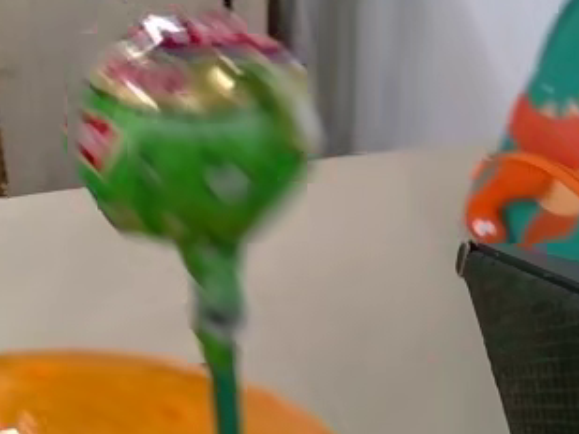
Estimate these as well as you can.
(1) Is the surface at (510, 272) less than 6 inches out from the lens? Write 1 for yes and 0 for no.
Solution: 1
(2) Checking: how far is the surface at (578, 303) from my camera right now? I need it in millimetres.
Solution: 81
